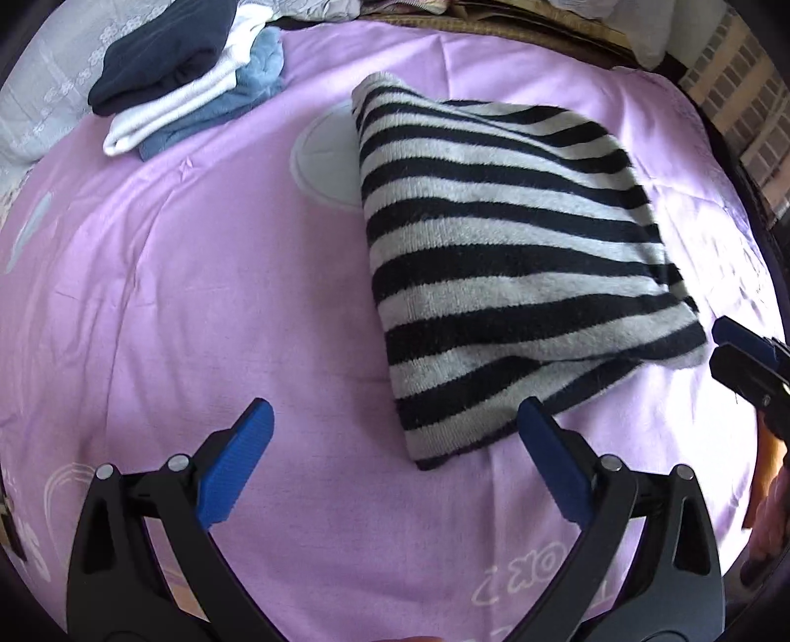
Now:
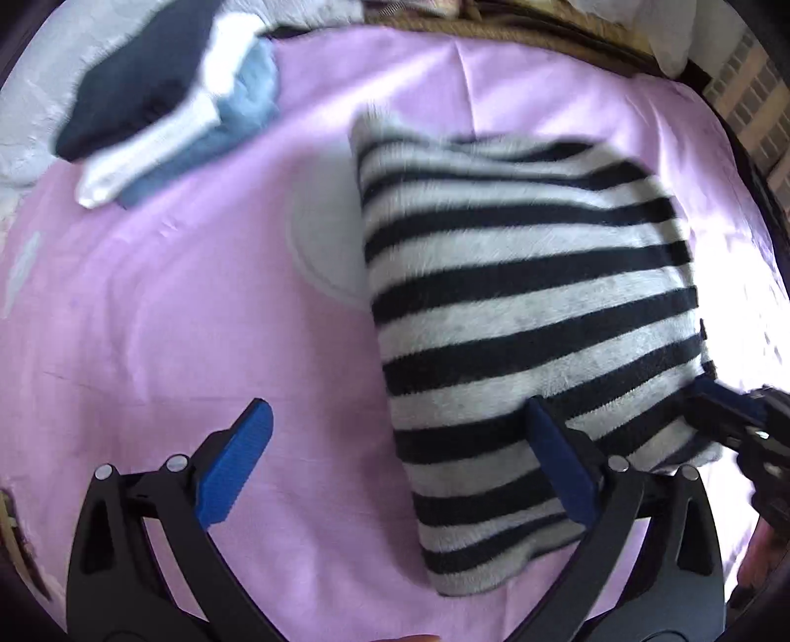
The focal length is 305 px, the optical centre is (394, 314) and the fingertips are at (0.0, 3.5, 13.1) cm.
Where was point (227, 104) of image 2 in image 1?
[244, 72]
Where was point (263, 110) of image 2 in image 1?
[273, 82]
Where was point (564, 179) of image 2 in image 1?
[532, 136]
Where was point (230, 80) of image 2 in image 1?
[249, 53]
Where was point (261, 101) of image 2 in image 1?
[271, 73]
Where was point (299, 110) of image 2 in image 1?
[304, 82]
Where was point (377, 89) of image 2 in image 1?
[371, 67]
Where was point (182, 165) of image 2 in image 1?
[201, 121]
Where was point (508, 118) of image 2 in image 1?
[480, 91]
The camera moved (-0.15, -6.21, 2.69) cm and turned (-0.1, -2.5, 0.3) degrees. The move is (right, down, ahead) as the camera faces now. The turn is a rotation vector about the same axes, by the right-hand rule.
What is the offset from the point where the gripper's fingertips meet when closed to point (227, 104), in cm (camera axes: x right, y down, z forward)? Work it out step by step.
Same point in image 1: (244, 72)
Lens distortion: too large to triangulate
Depth ~ 17.2 cm
Right of the camera ~ -13.3 cm
Down from the camera ~ -16.8 cm
From the fingertips = (right, down, depth) - fingertips = (-13.3, -16.8, 17.2) - (0.0, 3.5, 13.1) = (-13.3, -20.3, 4.1) cm
Would the fingertips close on that exact spot? no
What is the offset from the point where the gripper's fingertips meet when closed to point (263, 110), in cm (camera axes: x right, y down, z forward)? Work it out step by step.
Same point in image 1: (273, 82)
Lens distortion: too large to triangulate
Depth ~ 20.2 cm
Right of the camera ~ -11.3 cm
Down from the camera ~ -17.7 cm
From the fingertips = (right, down, depth) - fingertips = (-11.3, -17.7, 20.2) - (0.0, 3.5, 13.1) = (-11.3, -21.2, 7.1) cm
Would the fingertips close on that exact spot? no
